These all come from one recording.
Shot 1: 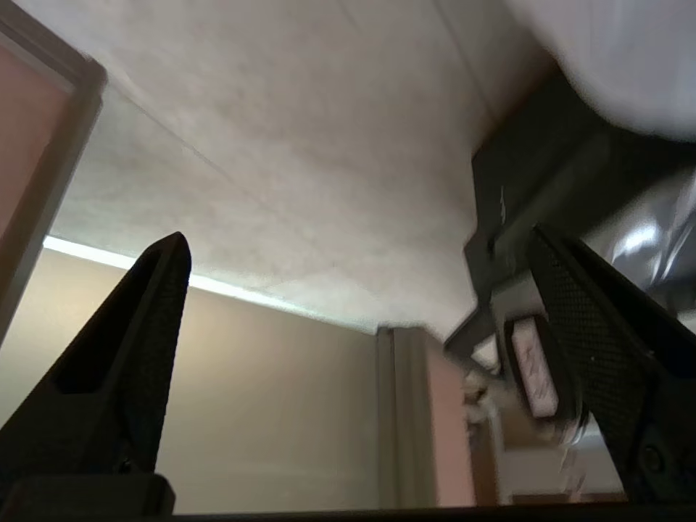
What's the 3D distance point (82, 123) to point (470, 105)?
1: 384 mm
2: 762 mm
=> 1
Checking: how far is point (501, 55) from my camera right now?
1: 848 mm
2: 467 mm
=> 2
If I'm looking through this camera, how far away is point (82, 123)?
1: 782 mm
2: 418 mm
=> 2
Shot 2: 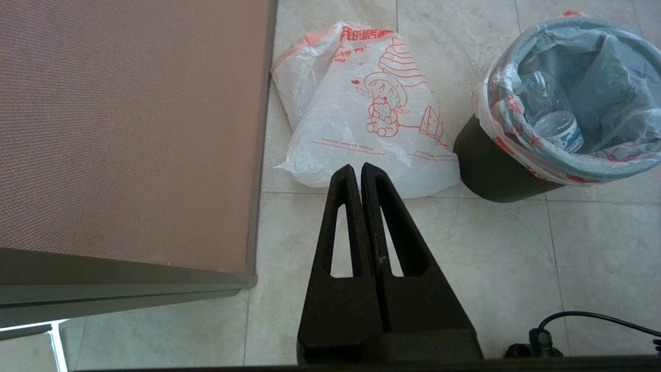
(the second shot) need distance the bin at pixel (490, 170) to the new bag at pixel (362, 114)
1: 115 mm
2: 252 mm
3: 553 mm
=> 2
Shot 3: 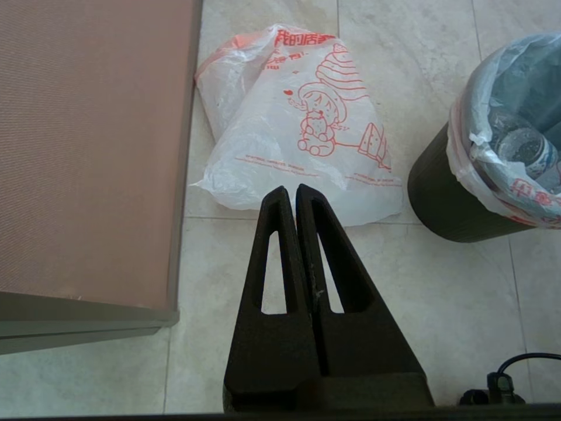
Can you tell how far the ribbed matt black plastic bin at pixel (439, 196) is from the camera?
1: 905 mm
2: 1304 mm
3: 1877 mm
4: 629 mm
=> 4
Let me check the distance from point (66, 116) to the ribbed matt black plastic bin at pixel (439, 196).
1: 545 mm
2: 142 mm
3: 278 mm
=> 1
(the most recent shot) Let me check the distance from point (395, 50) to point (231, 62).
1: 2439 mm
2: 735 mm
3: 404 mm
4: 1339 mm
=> 3
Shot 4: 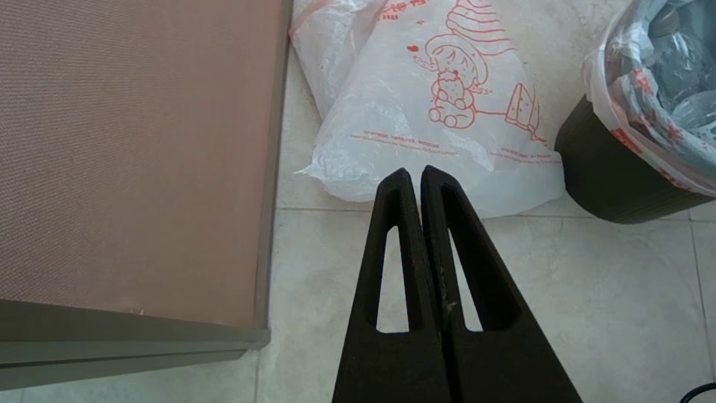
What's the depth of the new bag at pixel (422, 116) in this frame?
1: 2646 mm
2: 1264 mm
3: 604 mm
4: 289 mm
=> 3
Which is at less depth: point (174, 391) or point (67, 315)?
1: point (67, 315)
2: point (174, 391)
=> 1
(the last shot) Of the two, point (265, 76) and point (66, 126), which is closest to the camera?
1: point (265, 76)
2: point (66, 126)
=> 2
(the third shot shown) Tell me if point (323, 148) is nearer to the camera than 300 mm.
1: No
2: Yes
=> 1
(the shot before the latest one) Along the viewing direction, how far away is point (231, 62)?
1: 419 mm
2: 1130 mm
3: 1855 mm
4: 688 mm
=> 4
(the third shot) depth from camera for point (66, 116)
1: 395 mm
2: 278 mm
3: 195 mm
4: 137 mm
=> 2
